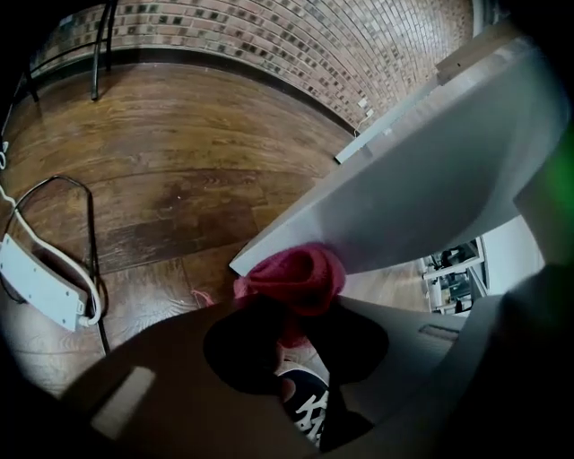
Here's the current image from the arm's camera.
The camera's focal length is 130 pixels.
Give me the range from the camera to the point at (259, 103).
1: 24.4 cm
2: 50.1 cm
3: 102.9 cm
2
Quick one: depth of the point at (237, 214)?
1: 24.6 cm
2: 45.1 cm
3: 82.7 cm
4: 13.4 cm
1
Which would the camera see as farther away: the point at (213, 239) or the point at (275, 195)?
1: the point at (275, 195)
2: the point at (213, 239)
1
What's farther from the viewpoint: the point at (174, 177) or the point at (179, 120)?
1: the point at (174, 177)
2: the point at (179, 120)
2
